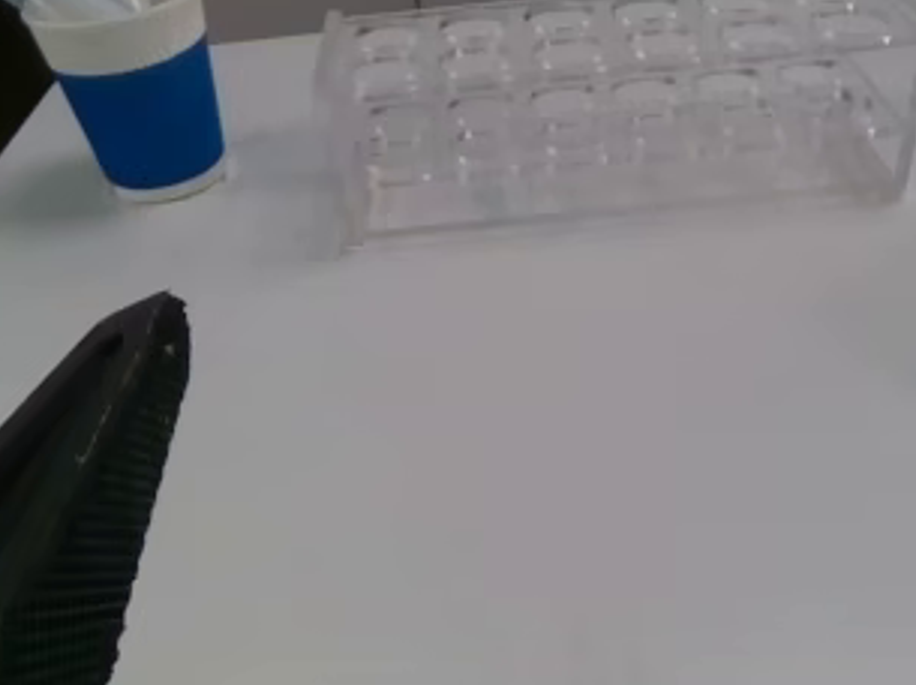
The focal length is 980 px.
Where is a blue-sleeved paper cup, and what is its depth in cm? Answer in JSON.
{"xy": [133, 64], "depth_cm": 41.6}
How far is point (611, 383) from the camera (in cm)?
33.8
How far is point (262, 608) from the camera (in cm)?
28.0
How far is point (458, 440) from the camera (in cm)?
32.4
